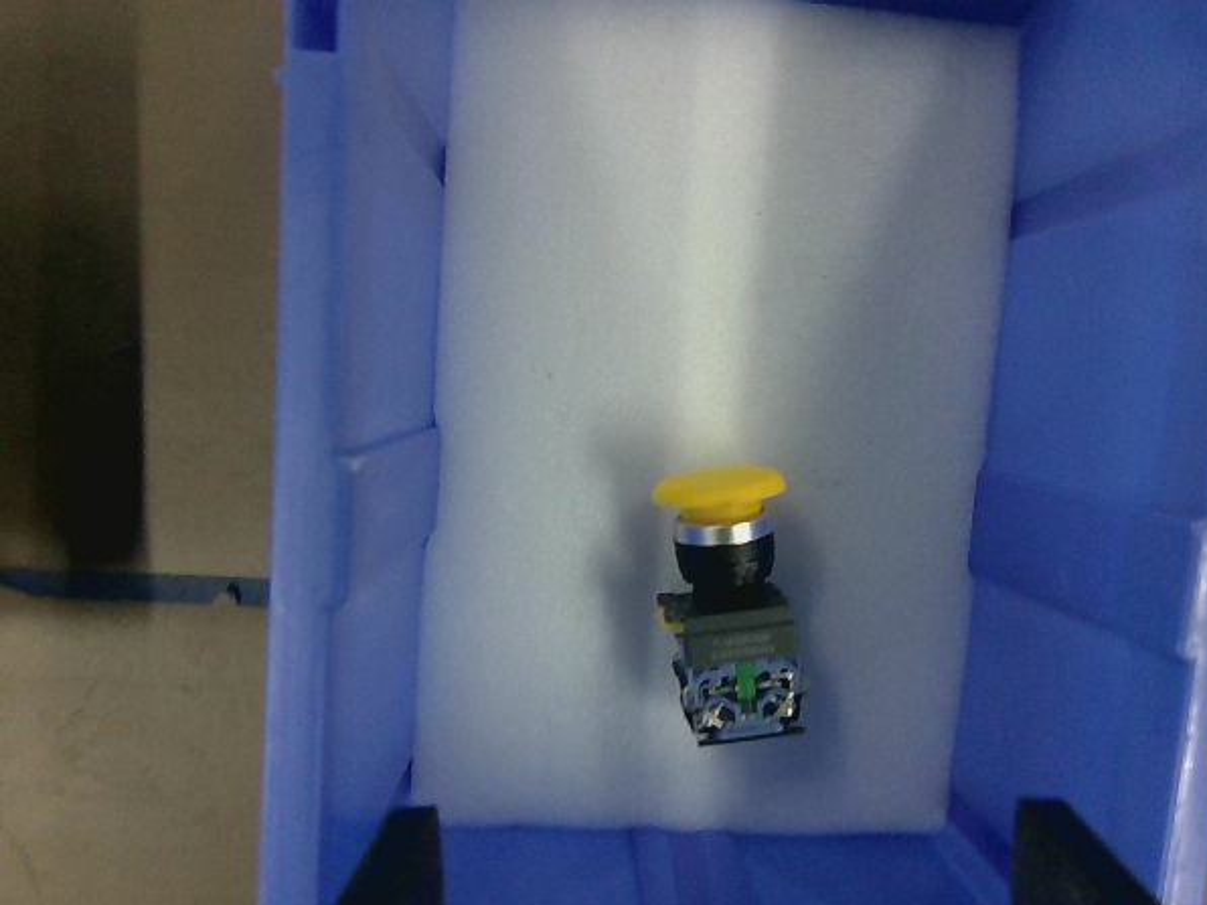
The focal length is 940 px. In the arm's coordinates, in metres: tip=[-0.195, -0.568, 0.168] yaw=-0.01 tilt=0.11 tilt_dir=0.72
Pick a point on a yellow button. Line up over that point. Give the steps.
Yellow button: pixel (713, 497)
Going straight down, the gripper lands at: (654, 653)
Offset right in the picture: about 0.015 m
Offset up in the picture: about 0.051 m
Picture right, in the arm's axes = (cos(yaw), sin(yaw)) = (cos(-0.01), sin(-0.01)) = (1.000, -0.010)
Picture up, in the arm's axes = (-sin(yaw), cos(yaw)) = (0.010, 1.000)
Move = offset right * picture right + offset up * picture up = 0.015 * (1.000, -0.010) + 0.051 * (0.010, 1.000) = (0.016, 0.051) m
New position = tip + move = (-0.195, -0.568) + (0.016, 0.051) = (-0.179, -0.517) m
Length of the move = sqrt(0.016^2 + 0.051^2) = 0.053 m
Lined up before the move (within 0.02 m)? 0.053 >= 0.02, so no
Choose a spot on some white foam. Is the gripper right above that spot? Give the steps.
White foam: pixel (726, 217)
Going straight down, the gripper lands at: (654, 653)
Offset right in the picture: about 0.025 m
Offset up in the picture: about 0.135 m
Picture right, in the arm's axes = (cos(yaw), sin(yaw)) = (cos(-0.01), sin(-0.01)) = (1.000, -0.010)
Picture up, in the arm's axes = (-sin(yaw), cos(yaw)) = (0.010, 1.000)
Move = offset right * picture right + offset up * picture up = 0.025 * (1.000, -0.010) + 0.135 * (0.010, 1.000) = (0.026, 0.135) m
New position = tip + move = (-0.195, -0.568) + (0.026, 0.135) = (-0.169, -0.433) m
Length of the move = sqrt(0.026^2 + 0.135^2) = 0.137 m
Lined up (within 0.02 m)? 0.137 >= 0.02, so no
